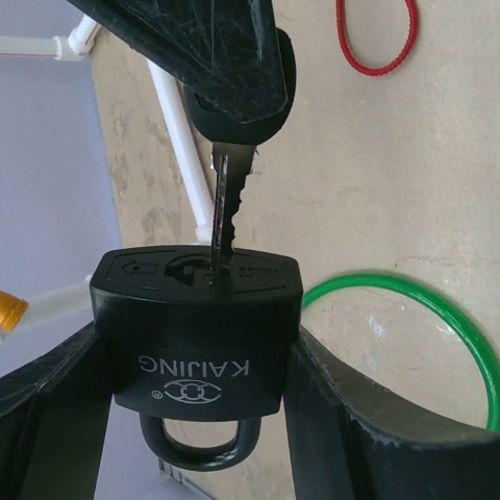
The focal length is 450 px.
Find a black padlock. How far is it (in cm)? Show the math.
Pixel: (198, 328)
Edge pixels: (109, 350), (285, 365)
Size in pixels = √((285 − 109)² + (365 − 350)²) = 177 px
Actual size ≈ 4.8 cm
Distance = focal length × actual size ÷ size in pixels = 450 × 4.8 ÷ 177 = 12.2 cm
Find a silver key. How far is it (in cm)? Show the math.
Pixel: (232, 155)
Edge pixels: (222, 275), (234, 143)
Size in pixels = √((234 − 222)² + (275 − 143)²) = 133 px
Actual size ≈ 3.4 cm
Distance = focal length × actual size ÷ size in pixels = 450 × 3.4 ÷ 133 = 11.5 cm
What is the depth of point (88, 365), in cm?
10.8
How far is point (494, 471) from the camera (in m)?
0.04
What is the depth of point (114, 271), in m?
0.12
